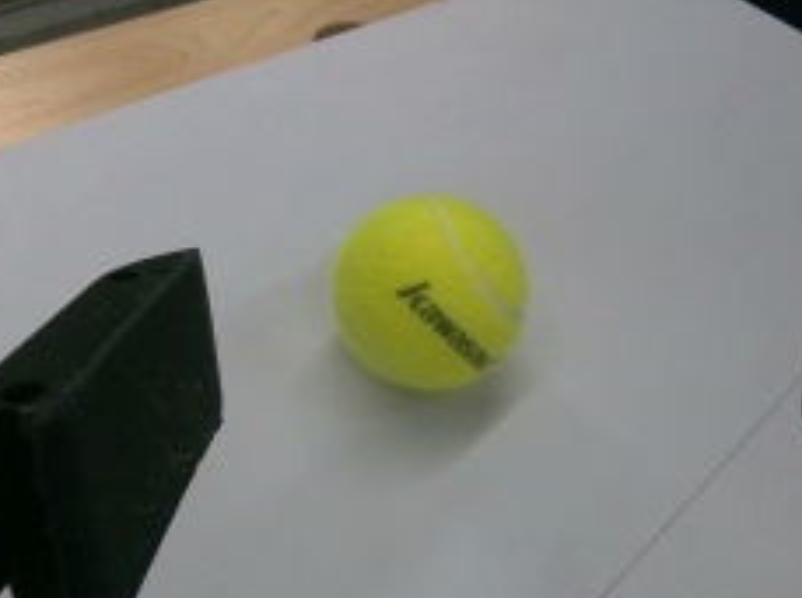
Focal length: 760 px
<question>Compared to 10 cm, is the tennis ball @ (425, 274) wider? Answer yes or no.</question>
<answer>no</answer>
